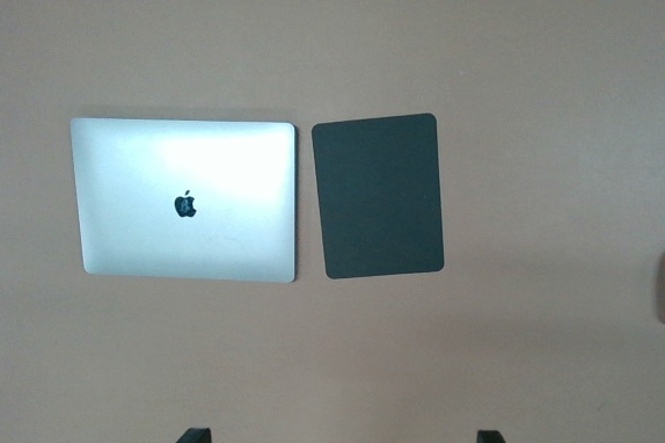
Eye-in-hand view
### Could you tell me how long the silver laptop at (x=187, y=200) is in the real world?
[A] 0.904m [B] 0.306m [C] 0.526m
[B] 0.306m

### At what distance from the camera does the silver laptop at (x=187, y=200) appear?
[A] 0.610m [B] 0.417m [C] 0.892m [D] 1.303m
[A] 0.610m

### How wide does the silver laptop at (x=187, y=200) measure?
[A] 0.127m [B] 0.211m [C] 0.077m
[B] 0.211m

